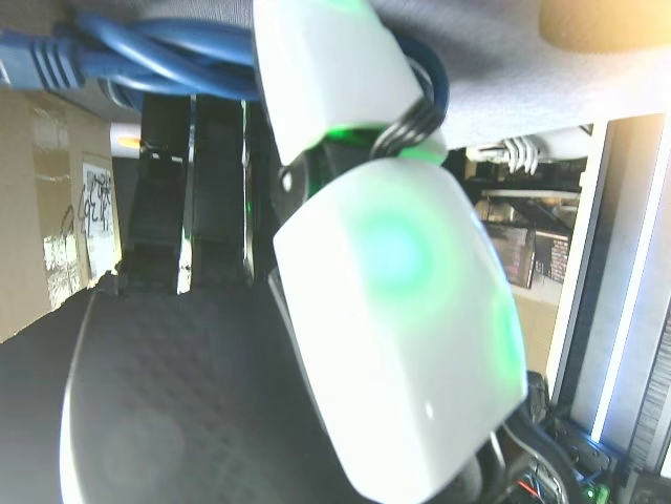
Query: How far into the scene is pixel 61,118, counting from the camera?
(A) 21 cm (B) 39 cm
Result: (A)
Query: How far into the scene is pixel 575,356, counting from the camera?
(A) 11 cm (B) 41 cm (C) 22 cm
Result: (B)
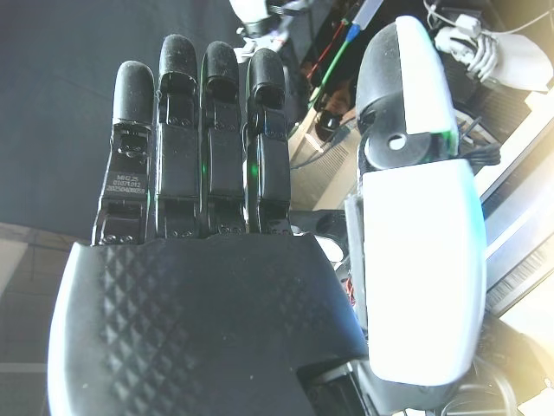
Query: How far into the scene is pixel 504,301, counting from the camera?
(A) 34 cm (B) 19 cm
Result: (A)
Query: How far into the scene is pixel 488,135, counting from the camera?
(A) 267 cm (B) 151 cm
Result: (B)
